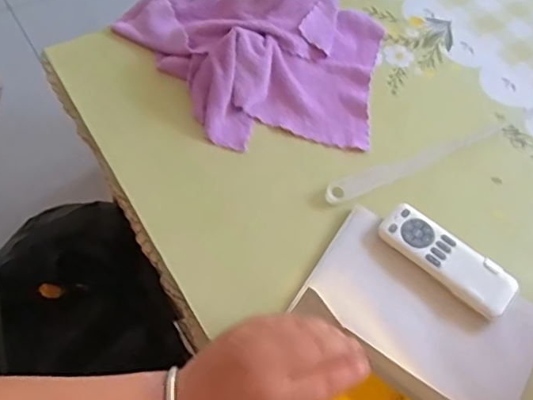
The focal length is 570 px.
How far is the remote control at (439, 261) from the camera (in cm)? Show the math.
Edge pixels: (389, 214), (509, 305)
True size across the line of sight: about 13.6 cm
Apparent size = sqrt((509 - 389)^2 + (305 - 214)^2) = 151 px
Distance from the camera = focal length * true size / apparent size = 570 * 13.6 / 151 = 51.3 cm
